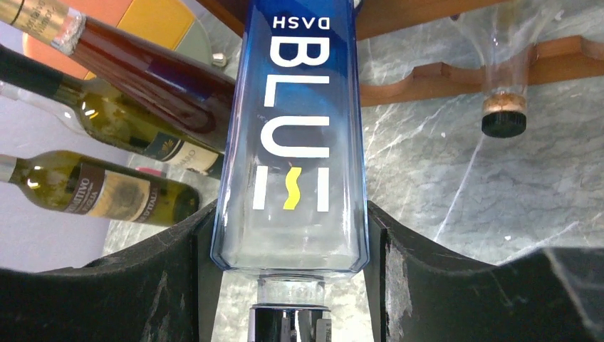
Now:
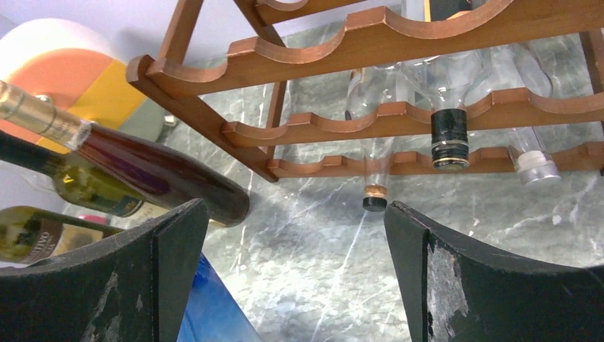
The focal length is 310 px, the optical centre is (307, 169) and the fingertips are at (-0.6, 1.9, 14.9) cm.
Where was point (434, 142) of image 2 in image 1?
out of view
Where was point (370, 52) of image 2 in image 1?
out of view
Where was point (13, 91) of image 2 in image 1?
out of view
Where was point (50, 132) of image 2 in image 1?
[25, 20]
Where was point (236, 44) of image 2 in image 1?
out of view
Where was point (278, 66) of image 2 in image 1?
out of view
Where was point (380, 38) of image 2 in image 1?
out of view
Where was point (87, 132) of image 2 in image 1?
[81, 28]
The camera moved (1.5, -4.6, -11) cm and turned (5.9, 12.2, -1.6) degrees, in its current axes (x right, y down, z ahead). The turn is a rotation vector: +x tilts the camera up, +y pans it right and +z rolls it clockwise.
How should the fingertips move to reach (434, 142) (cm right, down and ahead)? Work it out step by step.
Match in image 1: out of view, so can't triangulate
Estimated depth ≈ 26.3 cm
Right of the camera = (x − centre x) × depth / focal length = (434 − 307) × 26.3 / 310 = 10.8 cm
Down from the camera = (y − centre y) × depth / focal length = (142 − 169) × 26.3 / 310 = -2.3 cm
Offset = (right, down, depth) − fingertips = (10.8, -2.3, 26.3) − (-0.6, 1.9, 14.9) = (11.4, -4.2, 11.4) cm
Between the fingers? no
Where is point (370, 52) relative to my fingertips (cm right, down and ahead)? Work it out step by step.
Match in image 1: out of view, so can't triangulate
Estimated depth ≈ 21.2 cm
Right of the camera = (x − centre x) × depth / focal length = (370 − 307) × 21.2 / 310 = 4.3 cm
Down from the camera = (y − centre y) × depth / focal length = (52 − 169) × 21.2 / 310 = -8.0 cm
Offset = (right, down, depth) − fingertips = (4.3, -8.0, 21.2) − (-0.6, 1.9, 14.9) = (4.9, -9.9, 6.3) cm
Between the fingers? no
